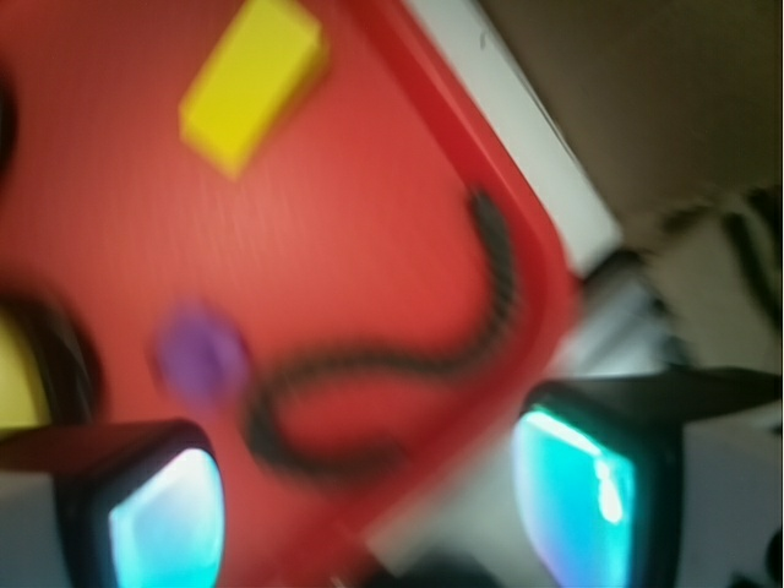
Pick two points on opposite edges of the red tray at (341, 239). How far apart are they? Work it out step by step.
Actual span ≈ 18.4 cm
Edges: (97, 346), (458, 84)
Apparent span = √((458 - 97)² + (346 - 84)²) = 446 px
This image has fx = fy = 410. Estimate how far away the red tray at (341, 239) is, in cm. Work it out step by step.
Distance = focal length × actual span / apparent span = 410 × 18.4 / 446 = 16.9 cm
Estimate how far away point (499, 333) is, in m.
0.180
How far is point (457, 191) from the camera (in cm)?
18.0
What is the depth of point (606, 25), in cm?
14.9
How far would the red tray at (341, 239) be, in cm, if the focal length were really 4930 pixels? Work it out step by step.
Distance = focal length × actual span / apparent span = 4930 × 18.4 / 446 = 203.4 cm
